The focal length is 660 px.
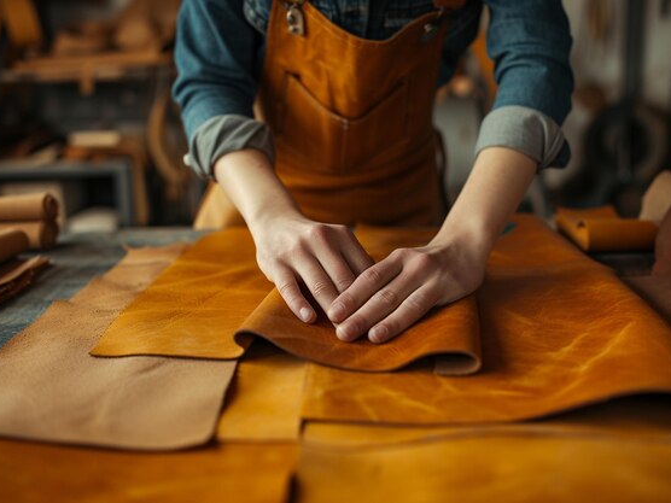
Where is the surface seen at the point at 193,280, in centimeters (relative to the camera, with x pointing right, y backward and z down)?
(-23, -108, 5)

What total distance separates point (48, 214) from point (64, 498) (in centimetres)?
103

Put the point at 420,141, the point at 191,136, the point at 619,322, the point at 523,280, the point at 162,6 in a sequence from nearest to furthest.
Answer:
the point at 619,322 < the point at 523,280 < the point at 191,136 < the point at 420,141 < the point at 162,6

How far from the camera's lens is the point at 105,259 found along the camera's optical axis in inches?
53.8

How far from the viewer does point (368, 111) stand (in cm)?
147

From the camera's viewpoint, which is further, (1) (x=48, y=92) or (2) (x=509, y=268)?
(1) (x=48, y=92)

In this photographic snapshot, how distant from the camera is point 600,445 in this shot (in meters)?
0.60

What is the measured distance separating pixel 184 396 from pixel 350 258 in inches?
13.8

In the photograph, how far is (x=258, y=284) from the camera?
1.07 m

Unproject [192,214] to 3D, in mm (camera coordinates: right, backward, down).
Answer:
(-1014, -4670, -265)

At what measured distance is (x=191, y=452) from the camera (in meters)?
0.62

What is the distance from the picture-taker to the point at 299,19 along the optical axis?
1.32 meters

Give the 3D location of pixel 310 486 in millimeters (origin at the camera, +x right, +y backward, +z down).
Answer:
(-21, -565, 202)

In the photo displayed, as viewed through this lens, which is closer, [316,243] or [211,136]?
[316,243]

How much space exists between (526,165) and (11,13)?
13.0ft

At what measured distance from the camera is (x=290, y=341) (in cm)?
79

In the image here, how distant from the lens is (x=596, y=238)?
1.30 meters

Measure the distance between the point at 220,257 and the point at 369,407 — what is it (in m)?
0.62

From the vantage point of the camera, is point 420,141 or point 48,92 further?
point 48,92

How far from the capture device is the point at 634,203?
4559 millimetres

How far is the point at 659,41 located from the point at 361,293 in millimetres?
4769

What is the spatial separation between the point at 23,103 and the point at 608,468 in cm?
465

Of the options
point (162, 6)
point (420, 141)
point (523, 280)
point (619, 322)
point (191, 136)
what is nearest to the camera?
point (619, 322)
